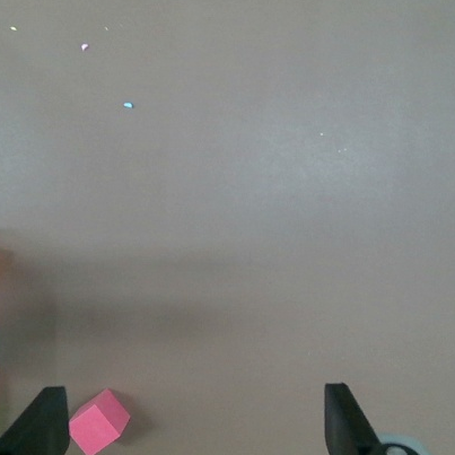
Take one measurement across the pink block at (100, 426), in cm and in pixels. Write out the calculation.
Physical span ≈ 6.5 cm
Edges: (84, 406), (112, 441)
Apparent span = sqrt((112 - 84)^2 + (441 - 406)^2) = 45 px
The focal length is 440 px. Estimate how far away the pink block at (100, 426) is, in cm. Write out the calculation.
Distance from the camera = focal length * physical span / apparent span = 440 * 6.5 / 45 = 63.6 cm
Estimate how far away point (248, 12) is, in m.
0.624
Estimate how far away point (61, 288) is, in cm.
67.5
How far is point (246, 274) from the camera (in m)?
0.655
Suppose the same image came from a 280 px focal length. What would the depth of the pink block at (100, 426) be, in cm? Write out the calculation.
Distance from the camera = focal length * physical span / apparent span = 280 * 6.5 / 45 = 40.4 cm
